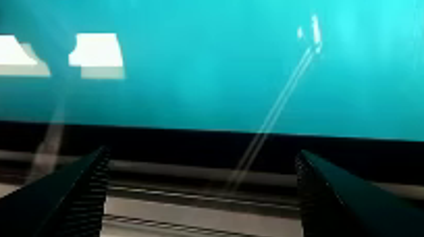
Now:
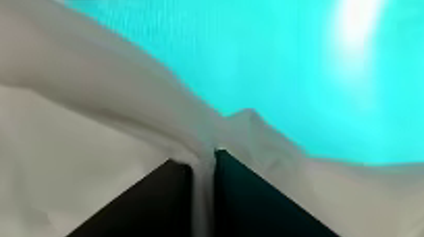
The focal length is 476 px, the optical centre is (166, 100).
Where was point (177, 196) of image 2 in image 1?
on the gripper
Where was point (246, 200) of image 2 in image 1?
on the gripper
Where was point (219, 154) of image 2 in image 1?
on the gripper
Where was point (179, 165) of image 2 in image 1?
on the gripper
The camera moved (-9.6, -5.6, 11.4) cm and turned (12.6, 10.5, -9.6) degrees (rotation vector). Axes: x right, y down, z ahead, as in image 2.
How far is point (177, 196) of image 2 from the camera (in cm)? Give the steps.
Match in image 1: it moves with the camera, so can't triangulate
Estimated depth ≈ 12.7 cm
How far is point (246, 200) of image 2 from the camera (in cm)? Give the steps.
Match in image 1: it moves with the camera, so can't triangulate
Estimated depth ≈ 11.9 cm
